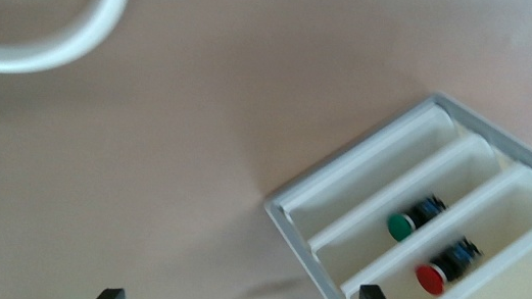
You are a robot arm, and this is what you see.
(1) Turn the photo upside down with a half-turn. Is the green-capped button at (x=404, y=226) then to the left or right of the white curved strip at (x=62, y=40)?
A) left
B) right
Solution: A
(2) Listing the white curved strip at (x=62, y=40) and the green-capped button at (x=404, y=226) by position from left to right, someone accidentally reversed the order. Which ended up first, the green-capped button at (x=404, y=226) or the white curved strip at (x=62, y=40)?
A) the green-capped button
B) the white curved strip
Solution: A
(3) Which half, bottom or top, does the drawer fronts at (x=471, y=203) occupy after the frame is given a three-quarter turn anticlockwise?
A) top
B) bottom
Solution: B
(4) Suppose someone insists the drawer fronts at (x=471, y=203) is not farther from the camera than the white curved strip at (x=62, y=40). Are they wrong or right?
A) wrong
B) right
Solution: A
(5) If a gradient fades the image to black at its top edge, which of the red-capped button at (x=433, y=278) or the white curved strip at (x=62, y=40) would be dimmed more?
A) the white curved strip
B) the red-capped button
Solution: A
(6) To put the drawer fronts at (x=471, y=203) at the image centre by sliding the object itself, should it move left or right?
A) right
B) left
Solution: B
